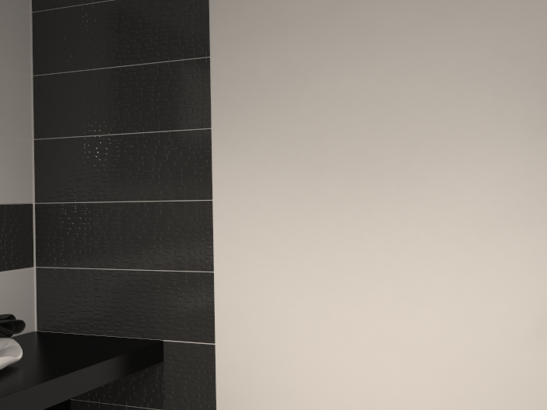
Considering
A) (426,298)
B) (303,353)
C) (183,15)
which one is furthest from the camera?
(183,15)

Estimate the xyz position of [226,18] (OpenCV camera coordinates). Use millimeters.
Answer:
(-183, -724, 2667)

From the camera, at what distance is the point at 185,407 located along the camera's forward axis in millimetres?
2774

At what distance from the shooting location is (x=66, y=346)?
2.75 meters

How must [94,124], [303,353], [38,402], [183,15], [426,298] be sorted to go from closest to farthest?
[38,402], [426,298], [303,353], [183,15], [94,124]

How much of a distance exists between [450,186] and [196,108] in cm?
104

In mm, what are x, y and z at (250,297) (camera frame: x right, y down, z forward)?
(-88, 352, 2647)

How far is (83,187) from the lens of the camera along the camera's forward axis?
2.97 metres

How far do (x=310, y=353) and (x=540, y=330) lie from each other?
0.82 meters

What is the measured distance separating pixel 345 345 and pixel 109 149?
127 cm

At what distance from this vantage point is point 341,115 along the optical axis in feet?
8.12

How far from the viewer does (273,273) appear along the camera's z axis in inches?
102

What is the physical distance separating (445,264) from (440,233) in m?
0.11

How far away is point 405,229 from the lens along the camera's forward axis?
238 cm

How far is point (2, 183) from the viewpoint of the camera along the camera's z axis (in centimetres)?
293

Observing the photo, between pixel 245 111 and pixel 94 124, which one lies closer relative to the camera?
pixel 245 111

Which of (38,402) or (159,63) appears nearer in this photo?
(38,402)

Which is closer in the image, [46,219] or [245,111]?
[245,111]

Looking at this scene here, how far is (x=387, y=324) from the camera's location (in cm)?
242

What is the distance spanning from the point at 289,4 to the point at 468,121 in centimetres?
80

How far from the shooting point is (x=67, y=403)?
3.00m

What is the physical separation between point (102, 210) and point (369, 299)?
1205 millimetres

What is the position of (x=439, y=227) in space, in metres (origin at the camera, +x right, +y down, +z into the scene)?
(0.57, 0.08, 2.33)
